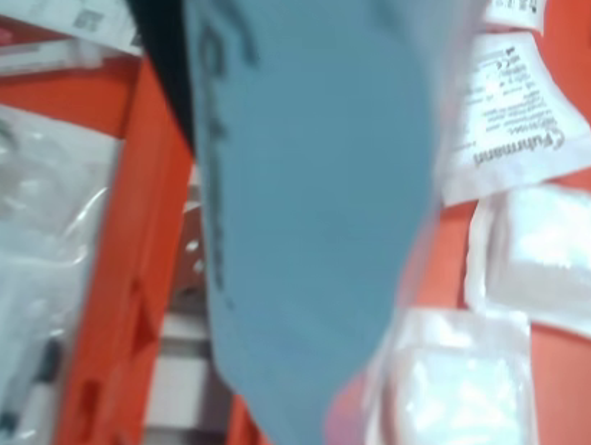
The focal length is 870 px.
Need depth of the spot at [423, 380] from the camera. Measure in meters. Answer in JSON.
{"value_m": 0.352}

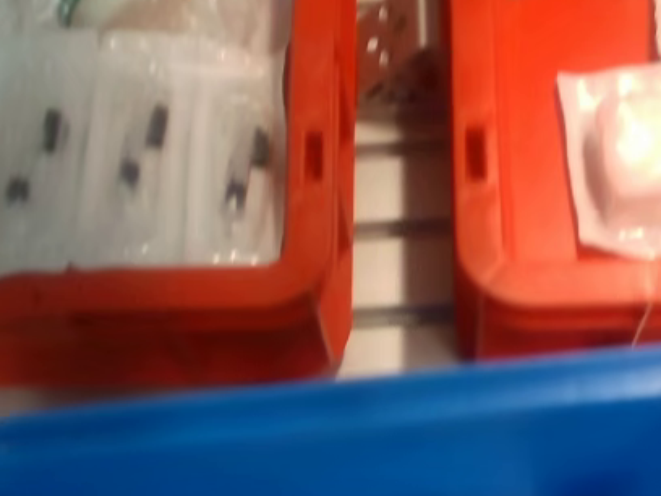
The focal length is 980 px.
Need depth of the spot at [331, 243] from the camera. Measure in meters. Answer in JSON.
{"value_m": 0.329}

